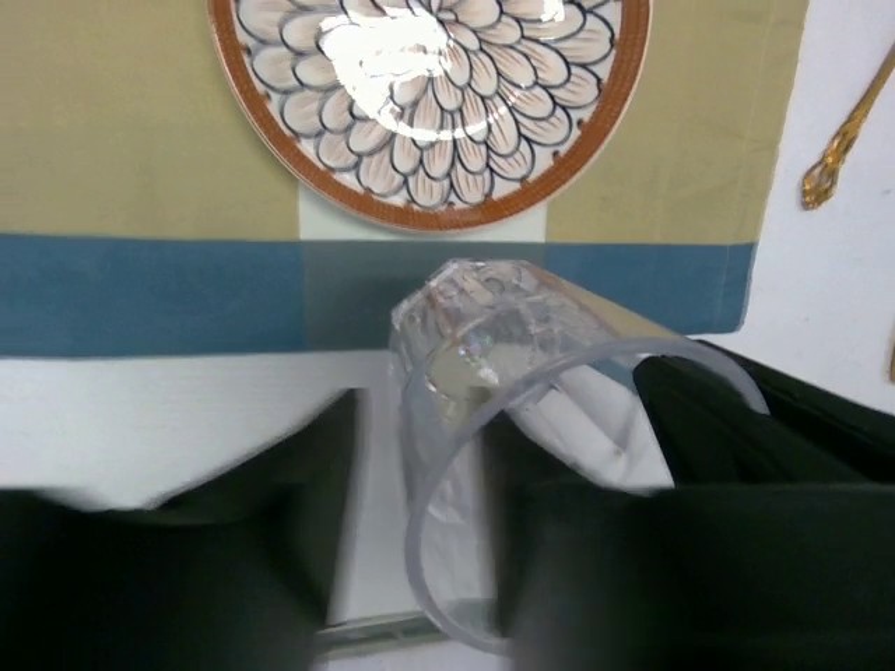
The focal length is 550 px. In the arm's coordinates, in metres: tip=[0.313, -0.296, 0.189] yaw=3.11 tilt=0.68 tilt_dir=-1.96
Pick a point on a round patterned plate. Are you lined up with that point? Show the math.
Round patterned plate: at (437, 115)
Going straight down, the gripper lands at: (349, 296)
Error right in the picture ≈ 0.048 m
Error up in the picture ≈ 0.095 m
Picture right, in the arm's axes = (cos(yaw), sin(yaw)) = (cos(3.11), sin(3.11)) = (-1.000, 0.032)
Picture up, in the arm's axes = (-sin(yaw), cos(yaw)) = (-0.032, -1.000)
Move = error right × picture right + error up × picture up = 0.048 × (-1.000, 0.032) + 0.095 × (-0.032, -1.000) = (-0.051, -0.093) m
Goal = tip + move = (0.313, -0.296) + (-0.051, -0.093) = (0.262, -0.389) m
Length of the move = √((-0.051)² + (-0.093)²) = 0.106 m
Lined up (within 0.02 m)? 0.106 ≥ 0.02, so no
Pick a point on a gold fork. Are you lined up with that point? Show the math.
Gold fork: at (818, 182)
Going straight down, the gripper lands at: (349, 296)
Error right in the picture ≈ 0.304 m
Error up in the picture ≈ 0.063 m
Picture right, in the arm's axes = (cos(yaw), sin(yaw)) = (cos(3.11), sin(3.11)) = (-1.000, 0.032)
Picture up, in the arm's axes = (-sin(yaw), cos(yaw)) = (-0.032, -1.000)
Move = error right × picture right + error up × picture up = 0.304 × (-1.000, 0.032) + 0.063 × (-0.032, -1.000) = (-0.306, -0.053) m
Goal = tip + move = (0.313, -0.296) + (-0.306, -0.053) = (0.007, -0.349) m
Length of the move = √((-0.306)² + (-0.053)²) = 0.311 m
Lined up (within 0.02 m)? 0.311 ≥ 0.02, so no
